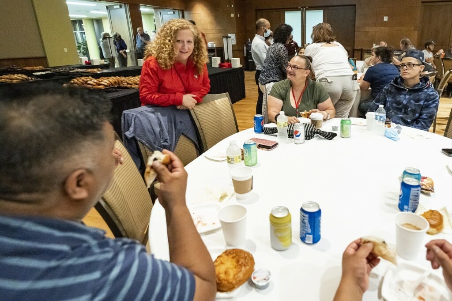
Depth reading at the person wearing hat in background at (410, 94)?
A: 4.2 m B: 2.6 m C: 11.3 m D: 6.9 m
B
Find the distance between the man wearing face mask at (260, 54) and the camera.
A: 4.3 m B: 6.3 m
A
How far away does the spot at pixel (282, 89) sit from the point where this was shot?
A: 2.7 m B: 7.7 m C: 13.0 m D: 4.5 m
A
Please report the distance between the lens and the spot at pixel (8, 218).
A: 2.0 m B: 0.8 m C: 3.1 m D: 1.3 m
B
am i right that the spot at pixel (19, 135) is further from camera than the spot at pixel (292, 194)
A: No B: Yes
A
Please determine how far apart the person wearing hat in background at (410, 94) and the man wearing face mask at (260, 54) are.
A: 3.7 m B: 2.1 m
B
